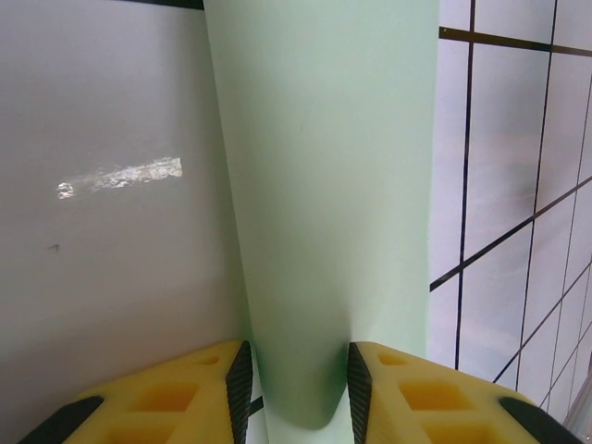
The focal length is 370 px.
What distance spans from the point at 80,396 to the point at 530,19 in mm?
235

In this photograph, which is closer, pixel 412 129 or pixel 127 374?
pixel 127 374

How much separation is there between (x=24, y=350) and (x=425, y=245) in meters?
0.13

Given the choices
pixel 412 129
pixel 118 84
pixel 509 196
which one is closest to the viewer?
pixel 118 84

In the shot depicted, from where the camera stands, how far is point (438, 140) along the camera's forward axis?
142mm

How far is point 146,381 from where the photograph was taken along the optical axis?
0.07m

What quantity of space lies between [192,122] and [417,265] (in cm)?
10.7

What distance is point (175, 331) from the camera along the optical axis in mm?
81

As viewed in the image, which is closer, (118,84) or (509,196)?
(118,84)

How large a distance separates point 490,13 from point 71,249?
0.18 m

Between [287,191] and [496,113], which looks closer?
[287,191]

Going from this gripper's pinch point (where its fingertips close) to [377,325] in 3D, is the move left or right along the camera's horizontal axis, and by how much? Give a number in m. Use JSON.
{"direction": "right", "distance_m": 0.029}

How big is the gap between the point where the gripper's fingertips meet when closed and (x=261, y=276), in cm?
2.3

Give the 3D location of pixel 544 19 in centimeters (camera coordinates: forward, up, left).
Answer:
(19.2, 10.8, -13.3)

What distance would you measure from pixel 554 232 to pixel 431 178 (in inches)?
7.67

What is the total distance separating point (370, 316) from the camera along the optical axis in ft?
0.41

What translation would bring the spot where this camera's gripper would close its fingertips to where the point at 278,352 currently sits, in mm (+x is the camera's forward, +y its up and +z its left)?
(3, 0, 5)

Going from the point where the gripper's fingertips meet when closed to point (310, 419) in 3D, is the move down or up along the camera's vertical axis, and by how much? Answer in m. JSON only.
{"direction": "down", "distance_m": 0.021}

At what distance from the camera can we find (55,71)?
0.06 metres

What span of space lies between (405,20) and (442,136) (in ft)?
0.15

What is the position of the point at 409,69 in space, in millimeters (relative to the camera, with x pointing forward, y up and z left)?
(122, 52, -39)

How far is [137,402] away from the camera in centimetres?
6.4

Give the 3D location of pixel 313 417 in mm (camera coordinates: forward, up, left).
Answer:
(103, -55, -5)

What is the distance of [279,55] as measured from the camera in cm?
8.2

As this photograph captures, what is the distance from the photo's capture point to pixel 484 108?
163mm

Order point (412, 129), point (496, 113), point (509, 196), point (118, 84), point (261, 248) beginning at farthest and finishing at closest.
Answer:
1. point (509, 196)
2. point (496, 113)
3. point (412, 129)
4. point (261, 248)
5. point (118, 84)

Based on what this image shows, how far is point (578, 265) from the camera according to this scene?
1.135ft
